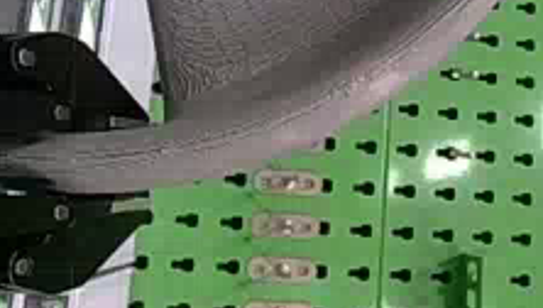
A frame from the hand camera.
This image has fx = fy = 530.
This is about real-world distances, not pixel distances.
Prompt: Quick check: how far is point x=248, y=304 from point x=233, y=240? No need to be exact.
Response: 73 mm.

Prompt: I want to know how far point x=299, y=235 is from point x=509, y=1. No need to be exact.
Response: 401 mm.

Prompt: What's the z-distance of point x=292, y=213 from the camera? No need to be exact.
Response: 618 mm.

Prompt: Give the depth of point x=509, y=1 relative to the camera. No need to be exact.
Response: 643 mm.

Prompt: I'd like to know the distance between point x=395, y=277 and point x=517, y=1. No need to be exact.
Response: 387 mm.

